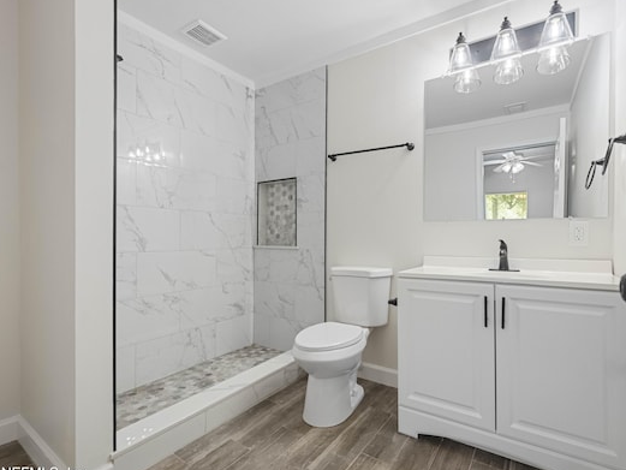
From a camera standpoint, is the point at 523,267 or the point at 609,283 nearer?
the point at 609,283

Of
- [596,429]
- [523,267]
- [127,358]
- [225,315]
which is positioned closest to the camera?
[596,429]

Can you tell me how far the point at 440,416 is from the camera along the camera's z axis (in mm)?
1582

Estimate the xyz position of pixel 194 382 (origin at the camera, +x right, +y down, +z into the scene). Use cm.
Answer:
(-82, 104, 235)

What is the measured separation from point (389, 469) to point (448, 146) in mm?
1823

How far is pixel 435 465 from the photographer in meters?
1.45

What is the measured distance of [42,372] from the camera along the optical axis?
1607 millimetres

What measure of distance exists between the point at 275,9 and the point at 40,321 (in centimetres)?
221

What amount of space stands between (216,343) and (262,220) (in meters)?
1.13

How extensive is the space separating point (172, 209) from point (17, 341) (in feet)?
3.73

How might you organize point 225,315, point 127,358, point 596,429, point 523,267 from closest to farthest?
1. point 596,429
2. point 523,267
3. point 127,358
4. point 225,315

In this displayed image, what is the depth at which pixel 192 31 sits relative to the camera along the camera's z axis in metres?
2.42

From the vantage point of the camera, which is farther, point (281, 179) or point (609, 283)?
point (281, 179)

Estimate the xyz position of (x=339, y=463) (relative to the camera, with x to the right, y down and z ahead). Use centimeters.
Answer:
(13, 106, 150)

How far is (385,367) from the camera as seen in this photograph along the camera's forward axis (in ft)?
7.54

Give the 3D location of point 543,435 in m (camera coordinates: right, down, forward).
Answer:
(0.99, 0.86, 1.32)

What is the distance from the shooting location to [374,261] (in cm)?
236

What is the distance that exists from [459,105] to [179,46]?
6.87 ft

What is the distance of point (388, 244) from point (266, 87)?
1.85 meters

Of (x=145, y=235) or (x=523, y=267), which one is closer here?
(x=523, y=267)

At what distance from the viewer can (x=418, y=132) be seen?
2.18m

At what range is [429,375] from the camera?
162cm

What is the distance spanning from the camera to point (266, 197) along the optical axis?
10.2ft
